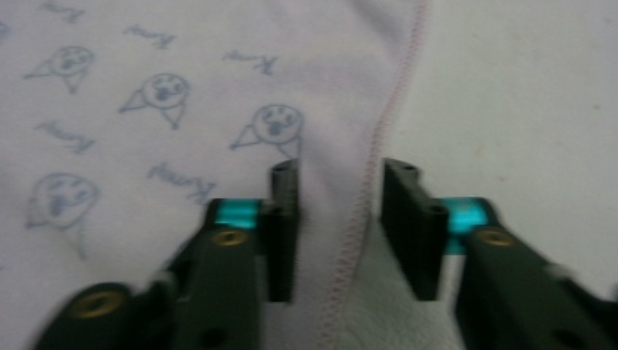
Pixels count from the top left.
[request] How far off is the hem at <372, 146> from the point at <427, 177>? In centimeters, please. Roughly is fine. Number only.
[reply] 2
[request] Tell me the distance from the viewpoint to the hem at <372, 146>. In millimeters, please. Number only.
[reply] 123
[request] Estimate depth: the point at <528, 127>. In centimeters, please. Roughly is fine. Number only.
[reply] 12
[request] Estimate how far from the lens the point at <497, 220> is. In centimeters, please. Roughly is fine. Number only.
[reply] 7
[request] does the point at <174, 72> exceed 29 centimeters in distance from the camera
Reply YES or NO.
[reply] NO
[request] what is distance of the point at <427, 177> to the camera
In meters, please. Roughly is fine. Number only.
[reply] 0.12
